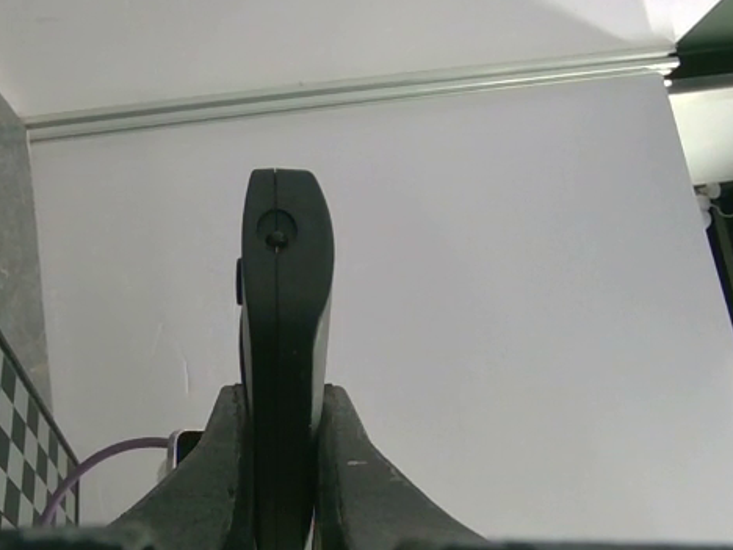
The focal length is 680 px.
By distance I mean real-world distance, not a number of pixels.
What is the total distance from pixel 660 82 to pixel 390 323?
0.565 m

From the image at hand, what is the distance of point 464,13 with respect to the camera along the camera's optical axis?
874 millimetres

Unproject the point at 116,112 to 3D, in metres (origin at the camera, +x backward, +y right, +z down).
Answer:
(-0.905, -0.342, -0.222)

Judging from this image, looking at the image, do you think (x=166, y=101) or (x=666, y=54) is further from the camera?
(x=666, y=54)

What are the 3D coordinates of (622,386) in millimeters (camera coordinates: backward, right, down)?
(-954, 346, 153)

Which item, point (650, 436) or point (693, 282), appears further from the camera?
point (693, 282)

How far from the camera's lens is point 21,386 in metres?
0.627

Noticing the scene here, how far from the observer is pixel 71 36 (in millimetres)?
742

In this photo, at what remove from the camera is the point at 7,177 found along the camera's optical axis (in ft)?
2.438

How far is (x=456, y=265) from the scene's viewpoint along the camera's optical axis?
95.7 centimetres

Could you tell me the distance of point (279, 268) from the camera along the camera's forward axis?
0.097 meters

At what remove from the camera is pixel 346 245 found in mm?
938

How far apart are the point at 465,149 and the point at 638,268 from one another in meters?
0.296

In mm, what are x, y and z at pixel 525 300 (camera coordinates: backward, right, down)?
(-961, 216, 36)

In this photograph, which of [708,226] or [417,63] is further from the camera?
[708,226]

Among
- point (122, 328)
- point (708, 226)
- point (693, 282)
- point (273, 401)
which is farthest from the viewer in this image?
point (708, 226)

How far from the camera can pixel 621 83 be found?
3.518 ft

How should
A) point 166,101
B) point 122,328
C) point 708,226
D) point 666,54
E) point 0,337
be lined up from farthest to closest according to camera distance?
point 708,226 > point 666,54 > point 166,101 > point 122,328 > point 0,337

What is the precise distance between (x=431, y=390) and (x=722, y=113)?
1.263m

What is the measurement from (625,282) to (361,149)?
41.7 centimetres

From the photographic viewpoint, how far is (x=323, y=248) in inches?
3.90

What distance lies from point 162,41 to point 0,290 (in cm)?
34.4

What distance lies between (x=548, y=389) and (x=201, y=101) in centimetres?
61.6
